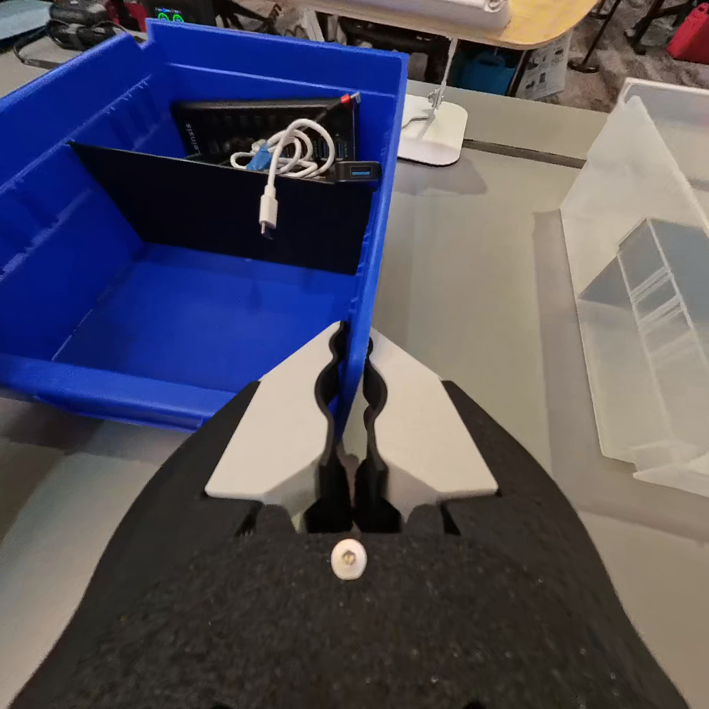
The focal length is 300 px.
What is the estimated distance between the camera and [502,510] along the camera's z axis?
6.0 centimetres

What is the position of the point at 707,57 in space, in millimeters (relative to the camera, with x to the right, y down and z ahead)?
(3082, -2595, 2598)

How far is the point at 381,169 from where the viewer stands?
177 mm

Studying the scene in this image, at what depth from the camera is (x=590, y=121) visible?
427 mm

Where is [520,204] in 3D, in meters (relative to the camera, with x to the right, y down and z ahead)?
(0.177, -0.161, 0.317)

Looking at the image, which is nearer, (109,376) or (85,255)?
(109,376)

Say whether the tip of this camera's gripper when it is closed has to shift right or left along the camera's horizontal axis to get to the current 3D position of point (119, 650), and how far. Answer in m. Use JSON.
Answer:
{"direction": "left", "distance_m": 0.031}

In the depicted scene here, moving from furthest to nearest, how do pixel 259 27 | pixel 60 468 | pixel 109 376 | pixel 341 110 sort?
1. pixel 259 27
2. pixel 341 110
3. pixel 60 468
4. pixel 109 376

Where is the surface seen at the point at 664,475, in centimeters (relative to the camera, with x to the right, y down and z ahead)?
(15.4, 6.0, 14.8)

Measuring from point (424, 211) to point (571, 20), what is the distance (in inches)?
6.47

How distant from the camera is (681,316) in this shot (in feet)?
0.490

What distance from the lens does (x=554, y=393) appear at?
0.680 ft

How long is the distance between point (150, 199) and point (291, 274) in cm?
10.9

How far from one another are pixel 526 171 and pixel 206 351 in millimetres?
399

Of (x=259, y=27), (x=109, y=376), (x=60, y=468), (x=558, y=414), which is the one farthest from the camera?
(x=259, y=27)

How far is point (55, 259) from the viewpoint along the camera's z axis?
18.8cm

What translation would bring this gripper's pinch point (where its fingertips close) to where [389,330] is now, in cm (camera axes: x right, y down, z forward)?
(2.7, -0.3, 7.5)

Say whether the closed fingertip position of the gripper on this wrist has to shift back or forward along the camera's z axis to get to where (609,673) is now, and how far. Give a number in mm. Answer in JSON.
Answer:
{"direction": "back", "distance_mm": 114}

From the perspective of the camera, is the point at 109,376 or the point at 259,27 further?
the point at 259,27

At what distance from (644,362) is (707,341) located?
0.035m

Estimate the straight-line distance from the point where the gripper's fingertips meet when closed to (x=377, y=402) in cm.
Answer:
6.1

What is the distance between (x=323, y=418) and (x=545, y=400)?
0.187 metres

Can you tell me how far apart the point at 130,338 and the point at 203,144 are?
0.199m

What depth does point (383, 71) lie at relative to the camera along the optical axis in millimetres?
240

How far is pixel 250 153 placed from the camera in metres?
0.246

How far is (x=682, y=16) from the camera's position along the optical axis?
288.3cm

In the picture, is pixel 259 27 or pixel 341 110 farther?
pixel 259 27
